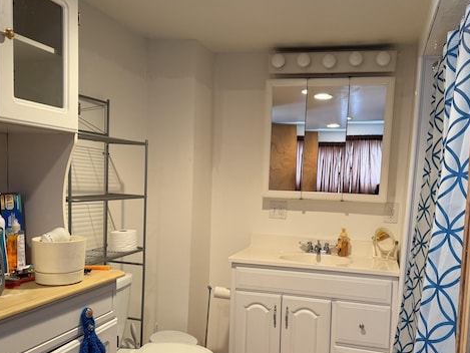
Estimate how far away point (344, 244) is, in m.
2.812
